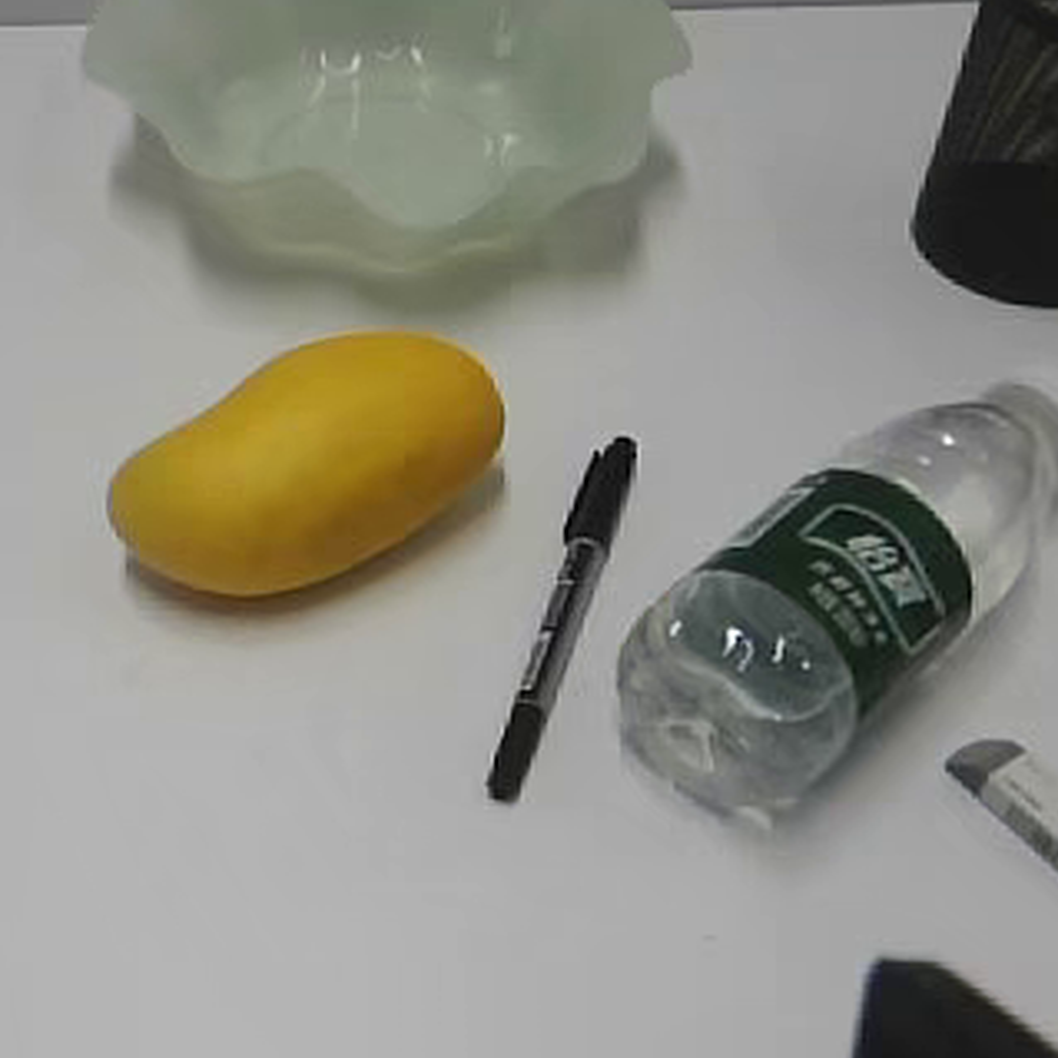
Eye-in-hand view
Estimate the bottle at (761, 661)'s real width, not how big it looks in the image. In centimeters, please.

5.5 centimeters

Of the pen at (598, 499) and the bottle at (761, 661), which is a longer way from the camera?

The pen

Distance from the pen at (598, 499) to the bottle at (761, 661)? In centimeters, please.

10.5 centimeters

